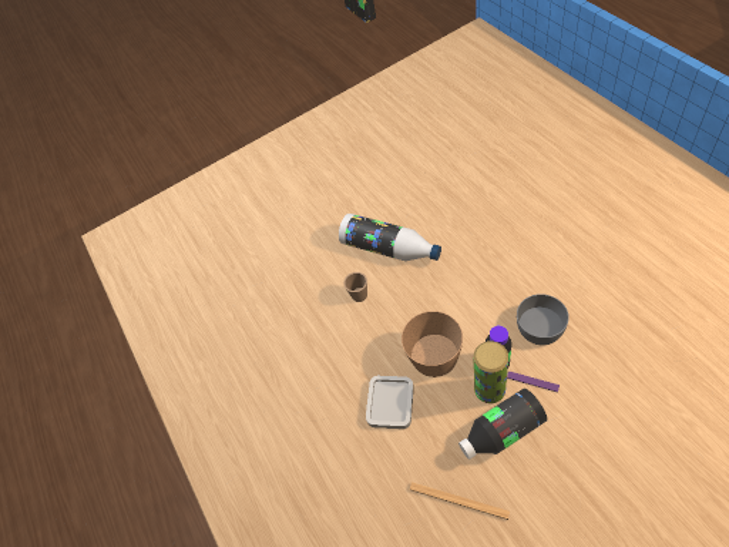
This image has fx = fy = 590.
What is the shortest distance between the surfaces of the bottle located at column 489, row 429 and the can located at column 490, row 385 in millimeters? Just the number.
13
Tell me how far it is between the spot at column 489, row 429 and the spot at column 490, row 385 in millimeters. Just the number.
68
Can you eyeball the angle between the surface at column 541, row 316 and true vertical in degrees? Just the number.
90
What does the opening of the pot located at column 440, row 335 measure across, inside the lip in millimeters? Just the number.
103
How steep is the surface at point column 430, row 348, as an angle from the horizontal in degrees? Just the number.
0
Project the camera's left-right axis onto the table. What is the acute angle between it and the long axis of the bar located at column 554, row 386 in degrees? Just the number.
22
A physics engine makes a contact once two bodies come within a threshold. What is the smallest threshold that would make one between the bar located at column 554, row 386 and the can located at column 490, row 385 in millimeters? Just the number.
11
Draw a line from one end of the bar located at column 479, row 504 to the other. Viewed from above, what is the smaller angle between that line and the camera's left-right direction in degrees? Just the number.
19
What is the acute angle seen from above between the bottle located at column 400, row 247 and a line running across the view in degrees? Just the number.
25
